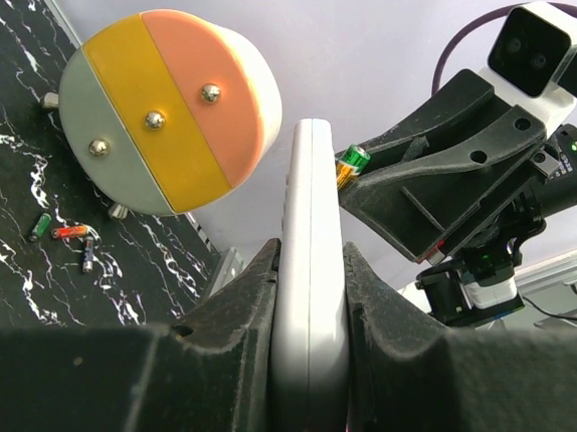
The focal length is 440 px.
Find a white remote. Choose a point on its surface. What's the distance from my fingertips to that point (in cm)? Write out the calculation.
Where the fingertips would meet: pixel (311, 247), depth ≈ 14.9 cm
White remote: pixel (308, 251), depth ≈ 10.9 cm
Forward = object depth − fingertip depth = 10.9 − 14.9 = -4.0 cm
Right of the fingertips ≈ 0.0 cm
Down from the fingertips ≈ -0.4 cm
Distance = √(forward² + right² + down²) = √((-4.0)² + 0.0² + (-0.4)²) = 4.0 cm
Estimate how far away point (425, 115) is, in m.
0.233
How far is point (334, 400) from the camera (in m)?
0.083
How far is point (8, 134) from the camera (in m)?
0.465
